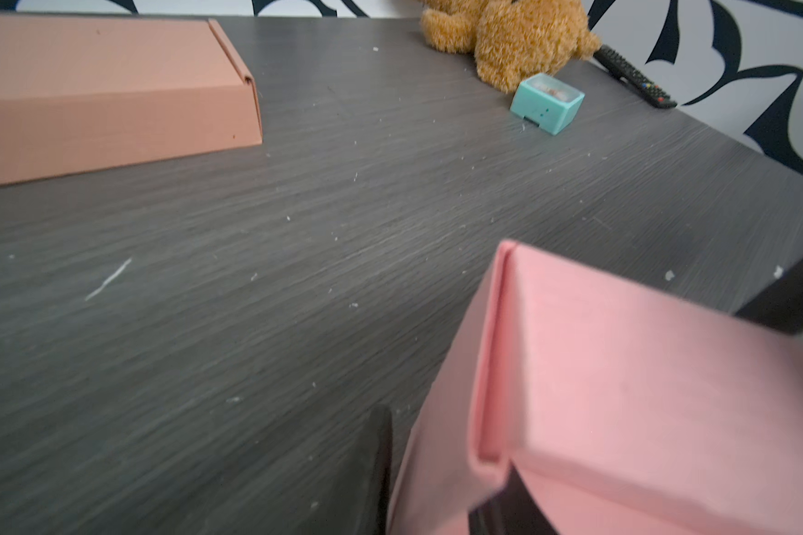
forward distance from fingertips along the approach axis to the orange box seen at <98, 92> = 121 millimeters
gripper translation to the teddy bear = 115 millimeters to the right; 141 millimeters up; 356 millimeters forward
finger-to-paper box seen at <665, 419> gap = 63 millimeters
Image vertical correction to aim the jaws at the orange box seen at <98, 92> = Up
